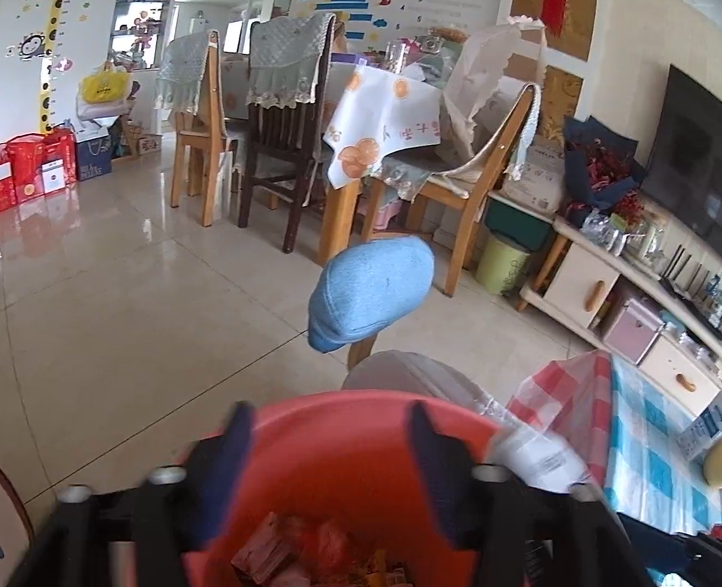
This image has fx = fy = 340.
- dist the surface at (572, 294) to the surface at (122, 343) (m): 1.62
- the surface at (208, 261) z-depth (m): 1.21
- range to the surface at (122, 343) (m): 0.79
- the surface at (242, 127) z-depth (m): 1.29
- camera depth of the surface at (46, 391) (m): 0.57
- distance camera to the surface at (92, 472) (m): 0.47
- measured depth of the surface at (572, 294) (m): 1.21
